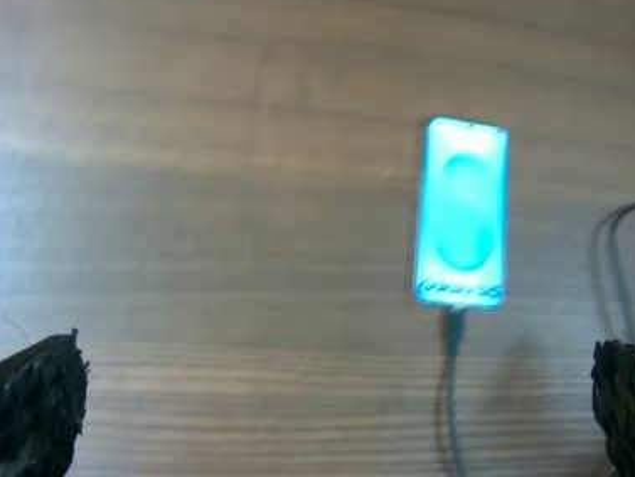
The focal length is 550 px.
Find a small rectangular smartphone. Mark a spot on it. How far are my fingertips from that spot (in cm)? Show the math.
Where the fingertips would meet: pixel (344, 368), depth ≈ 9.5 cm
Small rectangular smartphone: pixel (458, 280), depth ≈ 42.1 cm
Forward = object depth - fingertip depth = 42.1 - 9.5 = 32.6 cm
Right of the fingertips ≈ 8.5 cm
Down from the fingertips ≈ 4.7 cm
Distance = √(forward² + right² + down²) = √(32.6² + 8.5² + 4.7²) = 34.0 cm
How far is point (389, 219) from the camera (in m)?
0.421
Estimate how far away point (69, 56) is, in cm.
38.5
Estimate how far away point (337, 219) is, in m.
0.410
